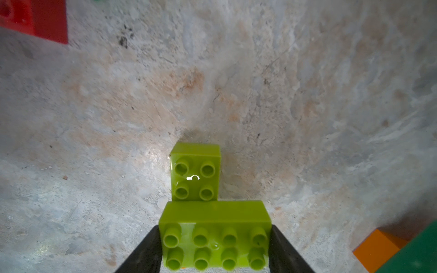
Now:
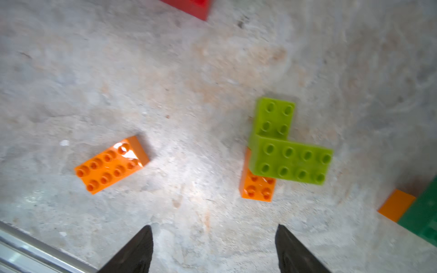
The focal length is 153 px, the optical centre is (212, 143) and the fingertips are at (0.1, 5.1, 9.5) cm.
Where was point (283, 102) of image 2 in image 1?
[201, 157]
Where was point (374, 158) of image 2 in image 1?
[348, 198]
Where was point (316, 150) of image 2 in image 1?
[242, 229]
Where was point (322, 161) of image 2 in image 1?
[255, 243]
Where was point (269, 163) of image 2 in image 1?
[177, 257]
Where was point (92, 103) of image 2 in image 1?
out of view
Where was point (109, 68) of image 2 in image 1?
out of view
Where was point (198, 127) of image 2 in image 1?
[108, 186]
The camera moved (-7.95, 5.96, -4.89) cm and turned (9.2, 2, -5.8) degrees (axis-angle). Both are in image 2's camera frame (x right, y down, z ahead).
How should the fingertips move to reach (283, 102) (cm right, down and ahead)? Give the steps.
In image 1: (201, 157)
Lens distortion: small
Corrected for the turn = (201, 157) rotated by (-9.2, -2, 5.8) degrees = (193, 181)
Parallax in x = 193 - 283 = -90 px
Pixels from centre = 193 - 212 = -19 px
Depth = (focal length · move right - pixels from centre · move ahead) / parallax = (153 · (-7.95) - (-19) · (-4.89)) / (-90) = (-1216.35 - 92.91) / (-90) = -1309.26 / (-90) = 14.5 cm
Right of the camera ≈ 6.7 cm
Down from the camera ≈ -3.7 cm
Offset = (right, down, depth) - fingertips = (6.7, -3.7, 14.5) - (0.1, 5.1, 9.5) = (6.6, -8.8, 5.0) cm
Is that point where the fingertips would close? no
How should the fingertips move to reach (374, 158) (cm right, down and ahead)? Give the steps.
In image 1: (348, 198)
Lens distortion: small
Corrected for the turn = (348, 198) rotated by (-9.2, -2, 5.8) degrees = (341, 240)
Parallax in y = 240 - 158 = 82 px
Pixels from centre = 240 - 143 = 97 px
Depth = (focal length · move down - pixels from centre · move ahead) / parallax = (153 · 5.96 - 97 · (-4.89)) / 82 = (911.88 - (-474.33)) / 82 = 1386.21 / 82 = 16.9 cm
Right of the camera ≈ 17.9 cm
Down from the camera ≈ 1.5 cm
Offset = (right, down, depth) - fingertips = (17.9, 1.5, 16.9) - (0.1, 5.1, 9.5) = (17.8, -3.6, 7.4) cm
Is that point where the fingertips would close? no
